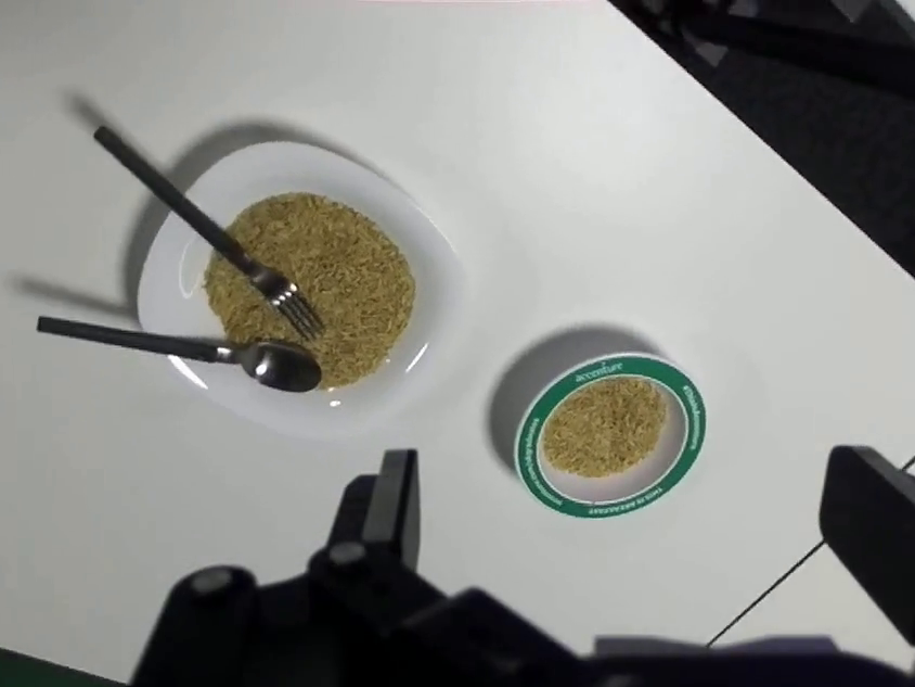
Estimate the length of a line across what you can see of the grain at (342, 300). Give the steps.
True span ≈ 12.5 cm
Edge pixels: (248, 253), (402, 331)
Span in the image = sqrt((402 - 248)^2 + (331 - 253)^2) = 173 px
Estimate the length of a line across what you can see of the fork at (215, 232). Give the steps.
True span ≈ 19.7 cm
Edge pixels: (102, 124), (321, 332)
Span in the image = sqrt((321 - 102)^2 + (332 - 124)^2) = 302 px
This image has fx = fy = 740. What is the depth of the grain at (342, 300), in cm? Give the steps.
Depth = focal length * true span / span in the image = 740 * 12.5 / 173 = 53.5 cm
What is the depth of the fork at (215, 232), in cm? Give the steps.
Depth = focal length * true span / span in the image = 740 * 19.7 / 302 = 48.3 cm
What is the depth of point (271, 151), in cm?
47.1
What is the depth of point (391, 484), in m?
0.142
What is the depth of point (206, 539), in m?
0.659
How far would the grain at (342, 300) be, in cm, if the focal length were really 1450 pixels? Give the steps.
Depth = focal length * true span / span in the image = 1450 * 12.5 / 173 = 104.8 cm
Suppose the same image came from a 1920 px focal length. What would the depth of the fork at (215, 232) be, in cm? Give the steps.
Depth = focal length * true span / span in the image = 1920 * 19.7 / 302 = 125.2 cm
